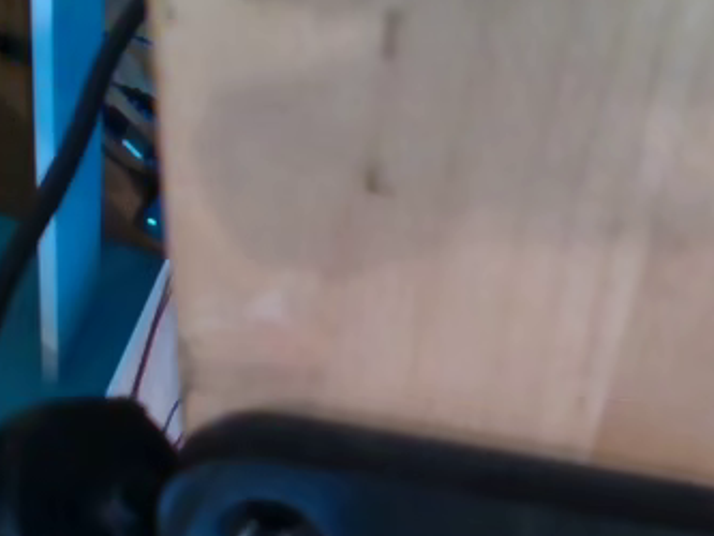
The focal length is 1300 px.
nearer item, point (54,356) vs point (206,459):
point (206,459)
which farther point (500,459) vs point (16,367):
point (16,367)
point (16,367) ↔ point (500,459) distance (cm):
109.3
distance from camera to point (39,286) (cm):
123.0
3D distance between point (372,316) and point (39,286) (cm):
114.2
farther one between point (372,316) and point (22,41):
point (22,41)
